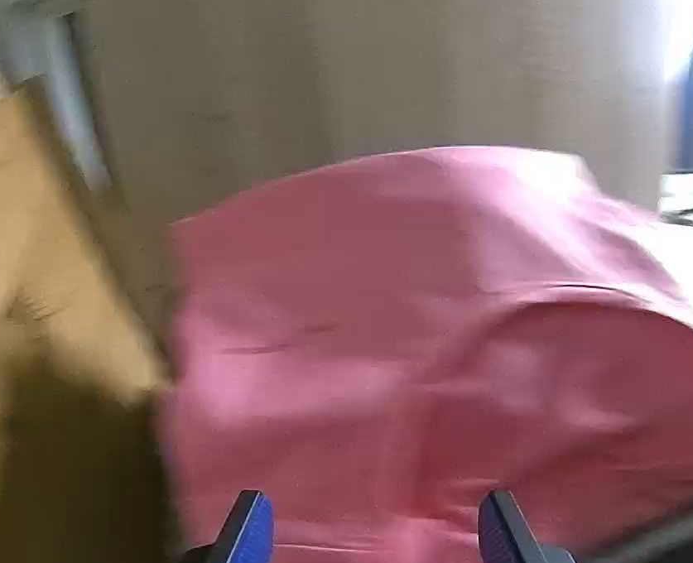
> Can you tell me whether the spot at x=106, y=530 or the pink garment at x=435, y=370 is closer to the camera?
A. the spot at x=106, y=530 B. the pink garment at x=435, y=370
B. the pink garment at x=435, y=370
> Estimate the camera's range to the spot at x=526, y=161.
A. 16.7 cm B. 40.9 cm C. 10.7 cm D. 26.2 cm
D. 26.2 cm
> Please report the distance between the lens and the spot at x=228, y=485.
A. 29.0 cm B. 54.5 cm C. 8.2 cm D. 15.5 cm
D. 15.5 cm
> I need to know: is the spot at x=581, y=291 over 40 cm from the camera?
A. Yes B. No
B. No
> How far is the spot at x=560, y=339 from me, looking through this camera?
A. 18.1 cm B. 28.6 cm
A. 18.1 cm
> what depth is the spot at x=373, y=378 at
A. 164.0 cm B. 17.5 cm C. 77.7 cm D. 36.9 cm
B. 17.5 cm
